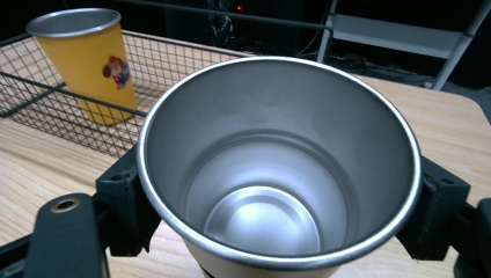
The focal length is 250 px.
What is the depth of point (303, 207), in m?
0.123
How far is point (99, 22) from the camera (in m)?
0.291
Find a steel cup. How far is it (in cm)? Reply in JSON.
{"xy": [278, 168], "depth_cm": 12.6}
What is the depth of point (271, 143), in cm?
12.0
